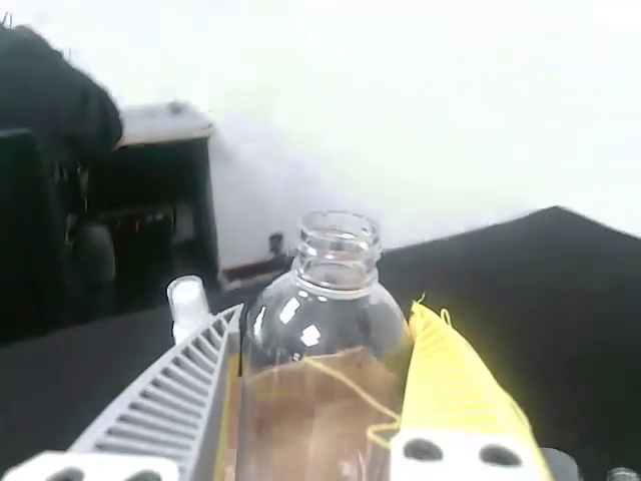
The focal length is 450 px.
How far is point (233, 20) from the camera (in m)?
1.451
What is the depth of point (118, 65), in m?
1.546
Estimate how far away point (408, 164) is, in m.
1.069
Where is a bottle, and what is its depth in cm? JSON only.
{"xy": [328, 341], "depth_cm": 10.5}
